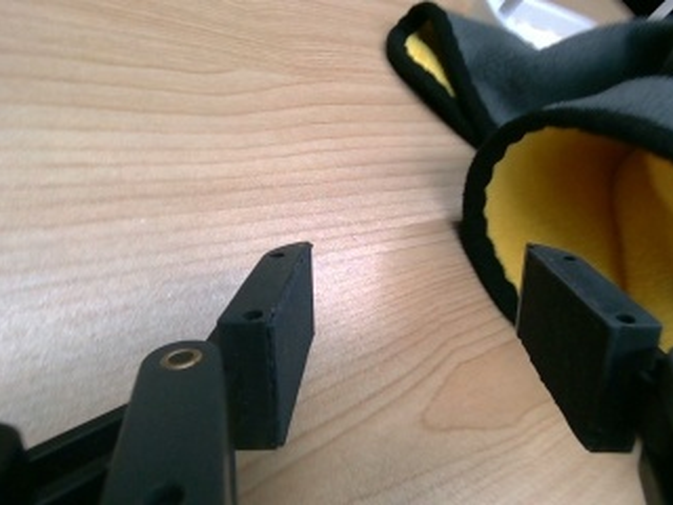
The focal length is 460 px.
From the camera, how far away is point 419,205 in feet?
0.557

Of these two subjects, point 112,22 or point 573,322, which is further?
point 112,22

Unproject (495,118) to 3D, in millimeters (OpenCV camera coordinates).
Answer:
(74, -62, 206)

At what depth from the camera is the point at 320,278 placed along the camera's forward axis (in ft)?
0.444

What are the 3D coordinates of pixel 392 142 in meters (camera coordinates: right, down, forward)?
(0.023, -0.044, 0.182)

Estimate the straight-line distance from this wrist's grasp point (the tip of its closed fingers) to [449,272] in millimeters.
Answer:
51

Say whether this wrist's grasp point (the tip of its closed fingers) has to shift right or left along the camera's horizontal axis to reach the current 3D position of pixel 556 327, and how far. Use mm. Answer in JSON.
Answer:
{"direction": "right", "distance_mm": 21}

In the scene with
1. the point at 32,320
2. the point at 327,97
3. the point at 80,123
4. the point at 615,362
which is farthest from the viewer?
the point at 327,97

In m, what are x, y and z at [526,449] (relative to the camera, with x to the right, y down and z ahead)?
(0.058, 0.060, 0.134)

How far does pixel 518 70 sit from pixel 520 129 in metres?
0.098

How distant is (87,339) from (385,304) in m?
0.078

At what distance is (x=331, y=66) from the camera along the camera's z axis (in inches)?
7.52

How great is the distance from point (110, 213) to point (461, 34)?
170 mm

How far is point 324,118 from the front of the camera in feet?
0.564

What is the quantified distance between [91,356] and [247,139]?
0.080 meters

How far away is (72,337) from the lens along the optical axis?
0.101m

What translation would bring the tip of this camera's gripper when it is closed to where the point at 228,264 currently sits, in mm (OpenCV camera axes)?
(-48, -3, 14)

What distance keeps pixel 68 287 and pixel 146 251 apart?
1.9cm

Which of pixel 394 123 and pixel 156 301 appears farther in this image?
pixel 394 123

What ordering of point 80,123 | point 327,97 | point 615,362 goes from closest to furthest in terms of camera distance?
point 615,362, point 80,123, point 327,97

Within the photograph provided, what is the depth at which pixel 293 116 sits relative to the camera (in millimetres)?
165

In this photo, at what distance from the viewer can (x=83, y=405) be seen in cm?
9.5

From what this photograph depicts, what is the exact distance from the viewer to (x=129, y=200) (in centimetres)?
12.3

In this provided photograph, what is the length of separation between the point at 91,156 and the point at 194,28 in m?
0.071

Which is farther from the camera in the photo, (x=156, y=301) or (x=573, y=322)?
(x=156, y=301)

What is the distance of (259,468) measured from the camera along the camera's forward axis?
103mm

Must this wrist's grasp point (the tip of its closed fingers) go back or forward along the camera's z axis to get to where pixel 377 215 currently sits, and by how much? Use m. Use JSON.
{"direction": "forward", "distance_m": 0.047}
